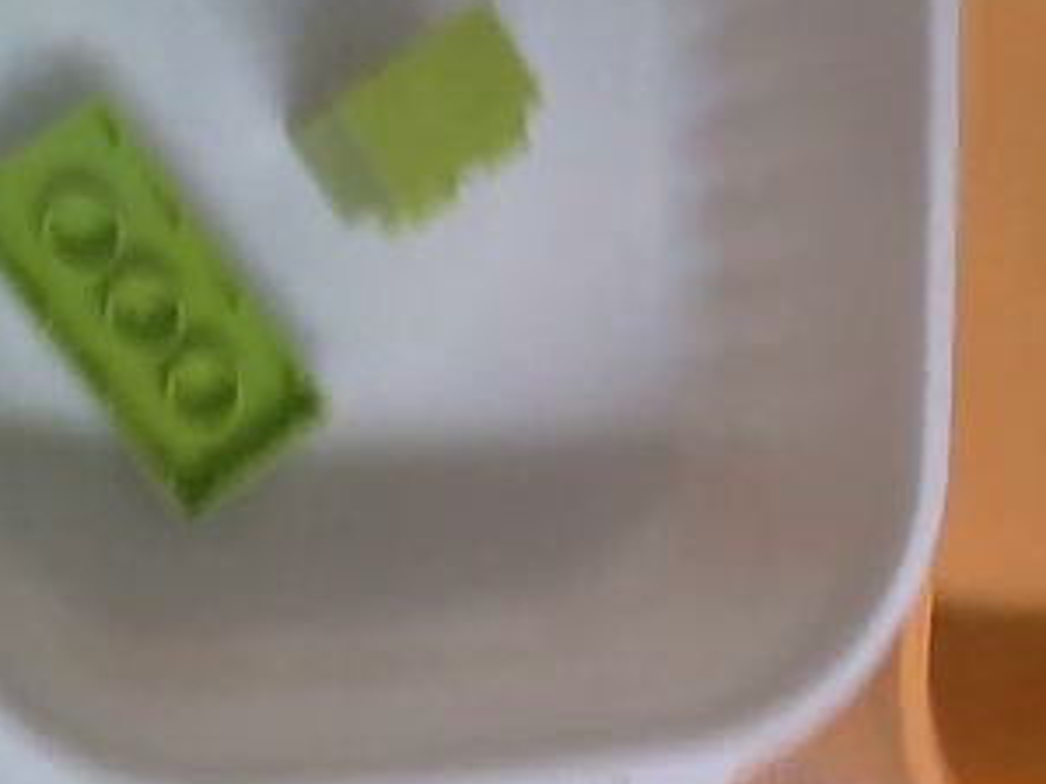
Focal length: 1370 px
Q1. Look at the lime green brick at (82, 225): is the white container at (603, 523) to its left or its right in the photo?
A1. right

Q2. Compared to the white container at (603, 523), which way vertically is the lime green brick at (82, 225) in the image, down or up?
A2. up

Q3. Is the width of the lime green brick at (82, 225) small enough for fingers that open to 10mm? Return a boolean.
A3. false

